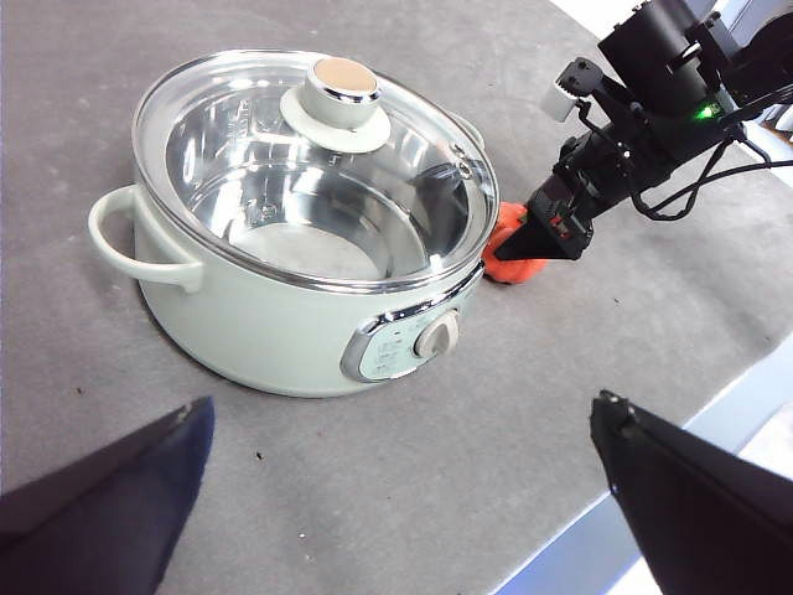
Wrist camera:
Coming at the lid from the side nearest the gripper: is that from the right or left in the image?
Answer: Right.
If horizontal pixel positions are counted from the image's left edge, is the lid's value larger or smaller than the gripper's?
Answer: Smaller.
